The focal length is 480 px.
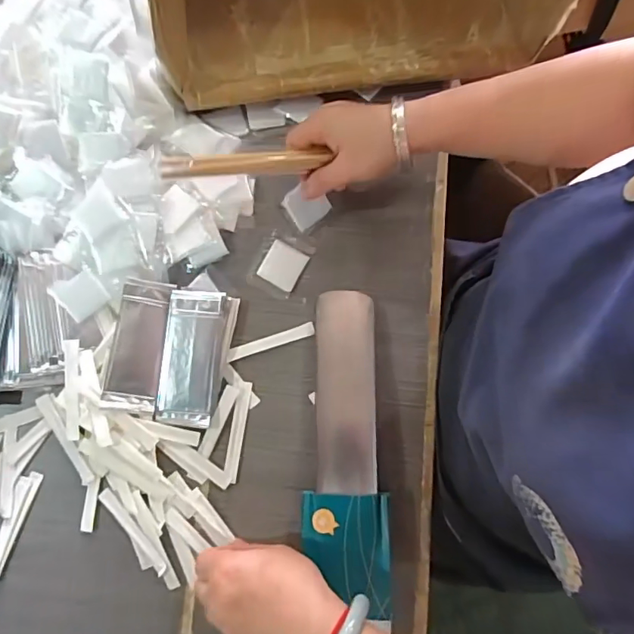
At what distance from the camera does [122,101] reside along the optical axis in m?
0.454

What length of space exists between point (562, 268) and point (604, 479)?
11.1 centimetres

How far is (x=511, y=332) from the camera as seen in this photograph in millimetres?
297

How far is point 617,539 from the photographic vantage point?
0.221m

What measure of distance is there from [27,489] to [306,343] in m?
0.286

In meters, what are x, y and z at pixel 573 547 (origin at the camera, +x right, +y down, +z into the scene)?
(0.129, 0.116, 0.243)

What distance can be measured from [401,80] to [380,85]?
0.022 meters

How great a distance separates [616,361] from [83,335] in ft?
1.386

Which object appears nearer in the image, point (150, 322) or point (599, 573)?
point (599, 573)

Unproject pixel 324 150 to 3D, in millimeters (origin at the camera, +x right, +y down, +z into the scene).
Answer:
(6, -145, 423)

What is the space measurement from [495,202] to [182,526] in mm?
503

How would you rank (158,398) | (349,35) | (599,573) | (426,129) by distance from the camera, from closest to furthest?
(599,573) → (426,129) → (158,398) → (349,35)

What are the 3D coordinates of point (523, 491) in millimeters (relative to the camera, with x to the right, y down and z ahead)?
(117, 99, 273)

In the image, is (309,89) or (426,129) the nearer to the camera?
(426,129)

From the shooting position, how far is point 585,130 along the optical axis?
382mm

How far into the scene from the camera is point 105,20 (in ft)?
1.514

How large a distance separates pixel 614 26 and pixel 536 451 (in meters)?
0.606

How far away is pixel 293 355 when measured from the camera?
463 mm

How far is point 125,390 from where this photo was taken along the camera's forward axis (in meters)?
0.438

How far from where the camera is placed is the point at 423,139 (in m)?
0.405

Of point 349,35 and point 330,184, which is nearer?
point 330,184

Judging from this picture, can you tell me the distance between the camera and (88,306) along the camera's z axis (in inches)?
17.83

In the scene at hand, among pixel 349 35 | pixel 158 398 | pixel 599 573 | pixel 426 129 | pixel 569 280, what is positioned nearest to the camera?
pixel 599 573
